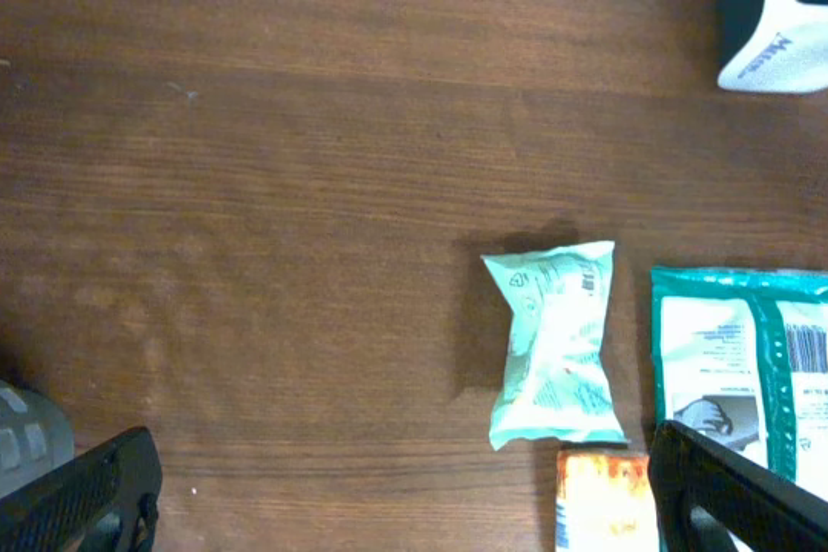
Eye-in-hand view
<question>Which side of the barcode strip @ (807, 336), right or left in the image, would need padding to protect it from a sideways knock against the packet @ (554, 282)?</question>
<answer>left</answer>
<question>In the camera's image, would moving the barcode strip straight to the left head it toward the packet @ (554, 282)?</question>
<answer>yes</answer>
